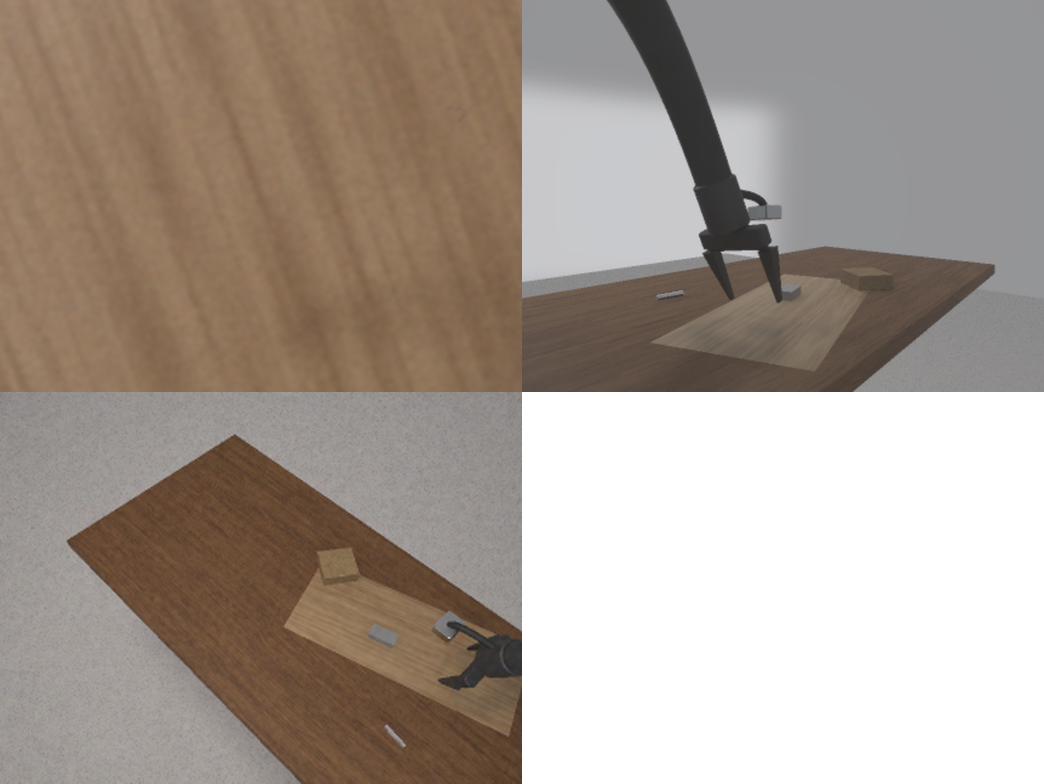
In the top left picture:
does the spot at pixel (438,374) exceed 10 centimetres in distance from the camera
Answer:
yep
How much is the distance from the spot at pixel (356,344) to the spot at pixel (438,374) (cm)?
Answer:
1.8 centimetres
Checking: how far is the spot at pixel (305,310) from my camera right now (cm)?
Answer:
15.2 centimetres
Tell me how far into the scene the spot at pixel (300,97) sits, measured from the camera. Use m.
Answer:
0.149 metres
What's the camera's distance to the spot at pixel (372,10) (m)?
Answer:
0.147 metres
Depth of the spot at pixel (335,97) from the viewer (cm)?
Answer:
14.8 centimetres
